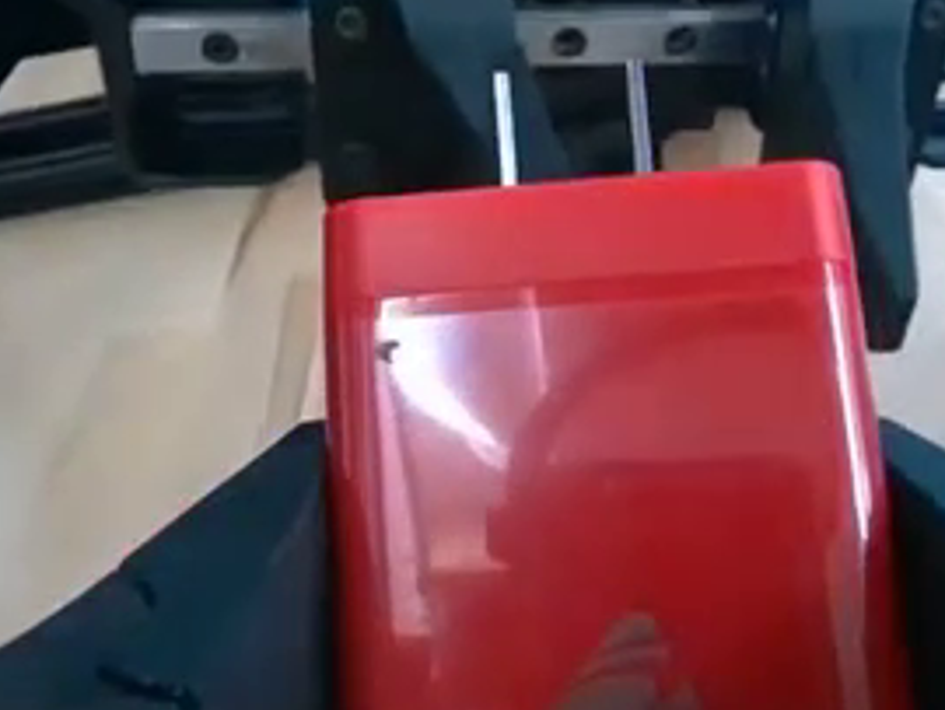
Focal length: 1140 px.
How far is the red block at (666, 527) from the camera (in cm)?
8.8
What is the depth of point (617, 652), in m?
0.09
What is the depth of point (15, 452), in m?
0.40
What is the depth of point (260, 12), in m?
0.19
